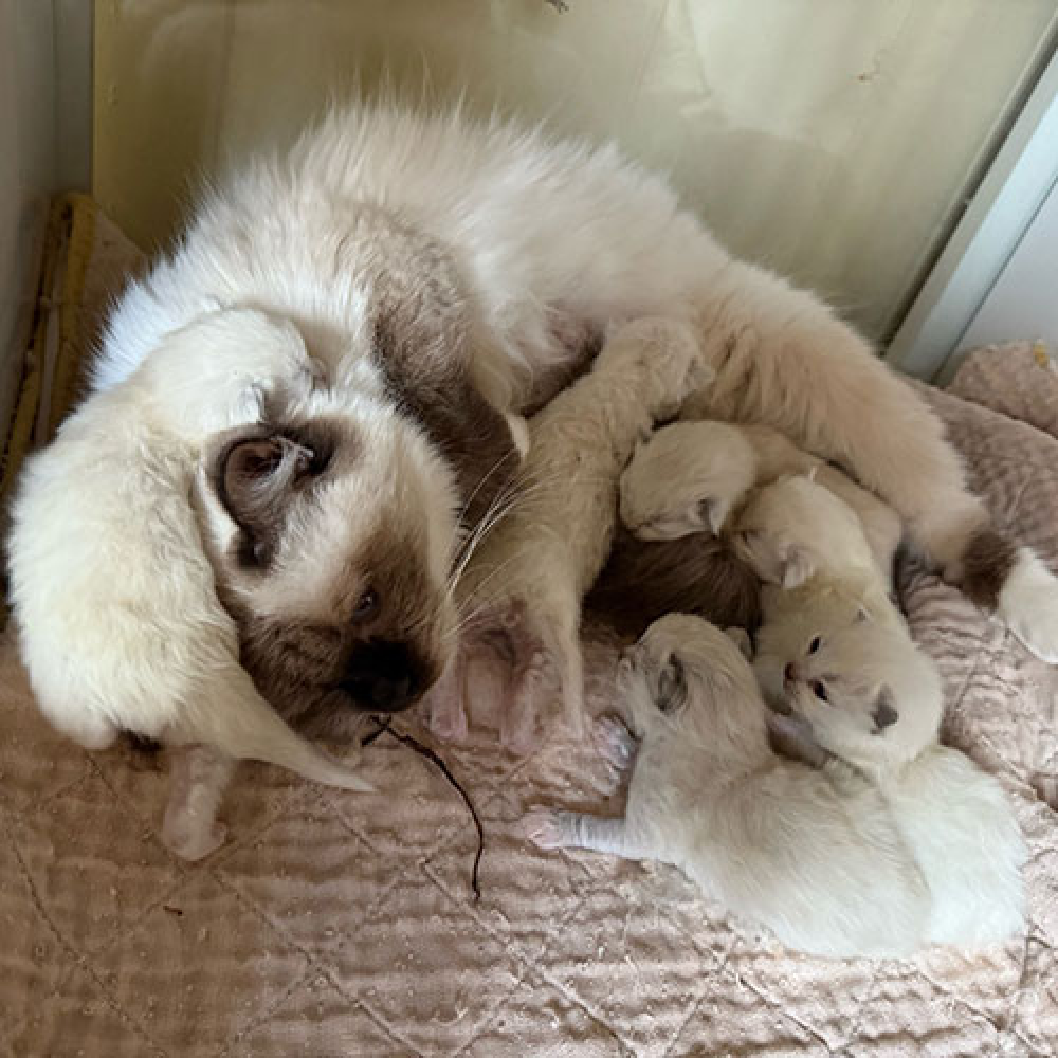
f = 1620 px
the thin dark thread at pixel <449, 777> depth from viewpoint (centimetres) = 56.1
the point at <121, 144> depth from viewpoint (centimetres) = 69.1
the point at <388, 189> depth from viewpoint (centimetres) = 61.1
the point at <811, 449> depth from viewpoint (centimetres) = 68.1
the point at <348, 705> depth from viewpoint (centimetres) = 53.0
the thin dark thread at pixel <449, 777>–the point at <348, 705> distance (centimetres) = 5.3
